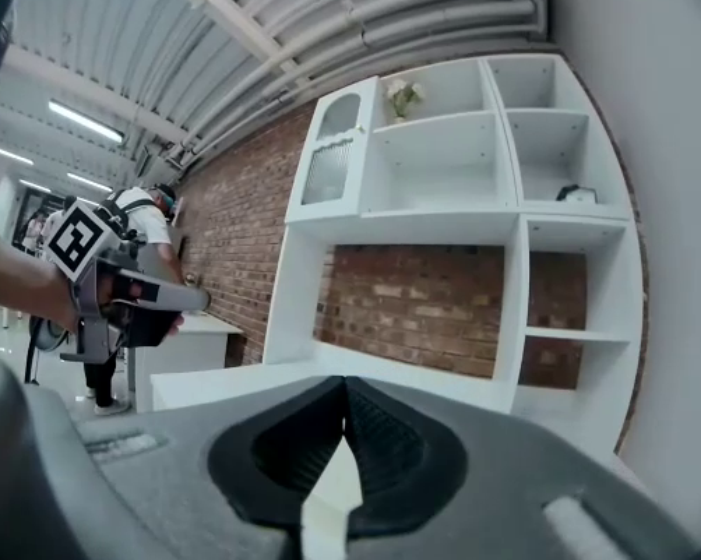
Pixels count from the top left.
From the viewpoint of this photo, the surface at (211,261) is 65.8 inches away.
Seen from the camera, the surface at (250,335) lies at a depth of 48.7 inches.
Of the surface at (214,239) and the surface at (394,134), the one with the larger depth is the surface at (214,239).
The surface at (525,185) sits 22.8 inches from the camera.
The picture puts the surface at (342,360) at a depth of 31.9 inches.
